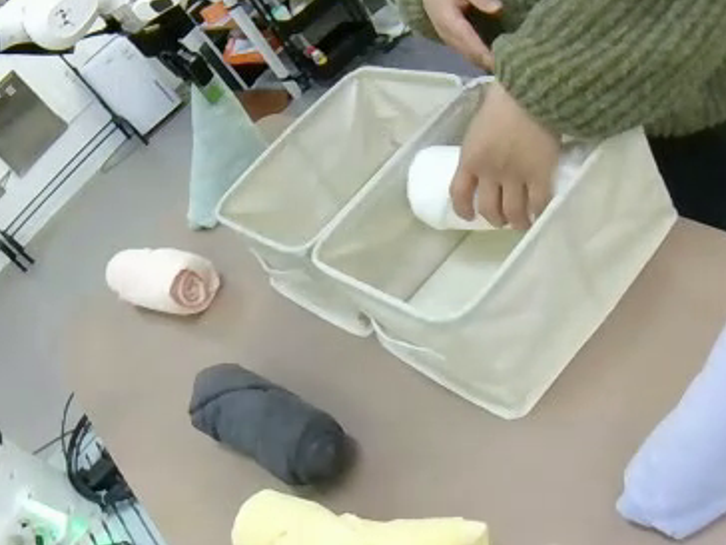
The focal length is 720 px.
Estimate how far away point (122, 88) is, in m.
4.02
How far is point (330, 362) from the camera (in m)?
0.80
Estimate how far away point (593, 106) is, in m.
0.51
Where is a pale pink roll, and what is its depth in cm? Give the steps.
Pixel: (156, 278)
Opposite edges: (162, 250), (162, 312)
Size in pixels = 312 − 250 = 62 px
Physical size ≈ 8.8 cm
Depth = focal length × physical size / size in pixels = 720 × 8.8 / 62 = 102.2 cm
